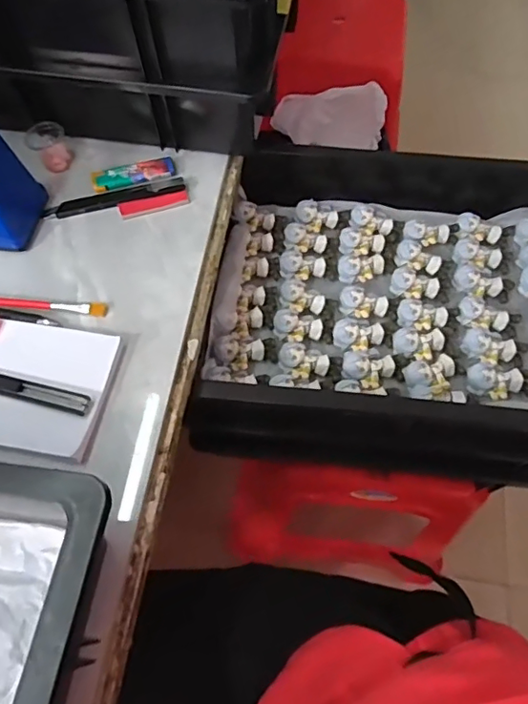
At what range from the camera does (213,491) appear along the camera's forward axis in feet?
3.571

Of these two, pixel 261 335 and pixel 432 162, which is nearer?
pixel 261 335

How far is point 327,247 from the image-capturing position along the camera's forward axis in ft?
1.981

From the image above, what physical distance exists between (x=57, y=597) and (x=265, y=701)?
206 millimetres

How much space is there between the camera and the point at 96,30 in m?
0.441

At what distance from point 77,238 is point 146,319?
0.111 metres

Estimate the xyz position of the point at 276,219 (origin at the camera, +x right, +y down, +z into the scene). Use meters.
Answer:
(0.015, -0.157, 0.617)

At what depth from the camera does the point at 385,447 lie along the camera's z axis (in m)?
0.569

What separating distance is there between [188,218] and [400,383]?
10.49 inches

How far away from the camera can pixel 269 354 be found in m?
0.554

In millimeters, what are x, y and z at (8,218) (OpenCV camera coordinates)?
(-213, -111, 436)

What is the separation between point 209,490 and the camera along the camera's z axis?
42.76 inches

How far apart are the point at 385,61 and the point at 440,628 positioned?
1.069 m

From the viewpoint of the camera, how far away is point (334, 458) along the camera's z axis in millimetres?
634

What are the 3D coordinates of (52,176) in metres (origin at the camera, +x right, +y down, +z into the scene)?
(-0.205, -0.171, 0.506)

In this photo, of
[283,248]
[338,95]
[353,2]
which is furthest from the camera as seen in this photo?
[353,2]

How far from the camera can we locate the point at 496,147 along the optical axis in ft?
5.169

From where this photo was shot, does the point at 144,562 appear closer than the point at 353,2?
Yes

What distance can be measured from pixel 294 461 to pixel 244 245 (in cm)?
26.9

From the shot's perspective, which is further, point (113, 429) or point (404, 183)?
point (404, 183)

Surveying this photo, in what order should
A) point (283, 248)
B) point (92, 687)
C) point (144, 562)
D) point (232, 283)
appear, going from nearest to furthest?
1. point (92, 687)
2. point (144, 562)
3. point (232, 283)
4. point (283, 248)

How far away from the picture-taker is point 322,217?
0.621 m

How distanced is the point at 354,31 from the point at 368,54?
2.13 inches
